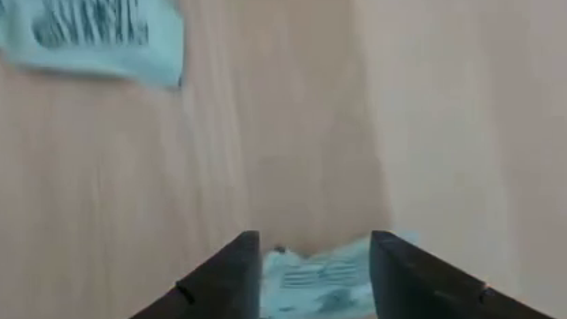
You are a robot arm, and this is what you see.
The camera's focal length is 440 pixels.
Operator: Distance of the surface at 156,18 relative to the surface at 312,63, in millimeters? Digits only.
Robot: 54
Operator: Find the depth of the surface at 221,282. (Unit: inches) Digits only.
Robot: 3.0
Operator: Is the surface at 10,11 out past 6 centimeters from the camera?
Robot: Yes
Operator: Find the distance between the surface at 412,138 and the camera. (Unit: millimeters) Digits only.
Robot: 159
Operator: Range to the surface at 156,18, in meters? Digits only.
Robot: 0.141
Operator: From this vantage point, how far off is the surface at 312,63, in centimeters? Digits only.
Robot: 15.6
